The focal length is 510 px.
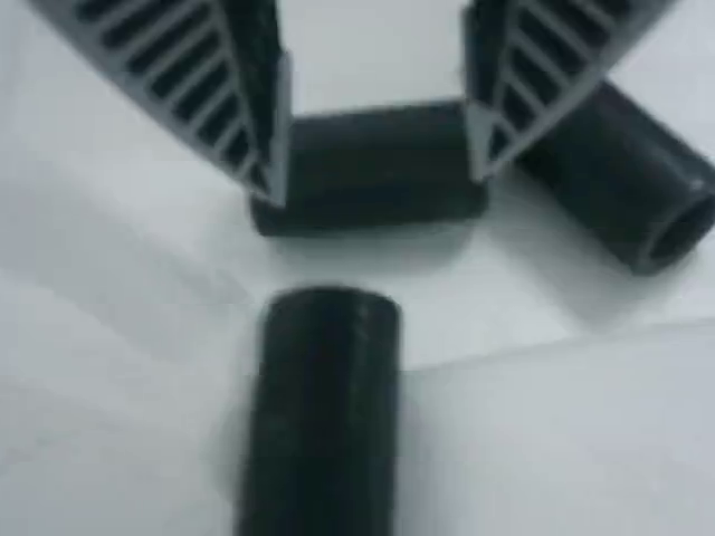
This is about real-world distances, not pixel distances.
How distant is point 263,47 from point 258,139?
0.015m

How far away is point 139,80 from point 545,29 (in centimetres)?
5.5

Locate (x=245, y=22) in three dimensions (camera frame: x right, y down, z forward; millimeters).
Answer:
(-15, -33, 71)

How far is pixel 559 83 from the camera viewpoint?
0.241 feet

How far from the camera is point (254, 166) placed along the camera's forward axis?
0.299ft

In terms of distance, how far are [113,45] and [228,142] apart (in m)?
0.024

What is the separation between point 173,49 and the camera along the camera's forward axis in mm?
67

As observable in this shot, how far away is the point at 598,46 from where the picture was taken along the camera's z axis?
6.6cm

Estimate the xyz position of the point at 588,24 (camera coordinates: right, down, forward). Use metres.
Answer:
(0.031, -0.031, 0.066)

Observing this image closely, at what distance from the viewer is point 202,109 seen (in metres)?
0.076

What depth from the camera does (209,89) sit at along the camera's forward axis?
75 mm

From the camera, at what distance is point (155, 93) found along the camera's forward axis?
0.070 metres

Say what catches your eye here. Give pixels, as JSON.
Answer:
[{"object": "black sleeve", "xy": [369, 172]}]

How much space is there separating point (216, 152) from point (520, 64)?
4.9 centimetres

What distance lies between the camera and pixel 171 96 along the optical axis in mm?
71
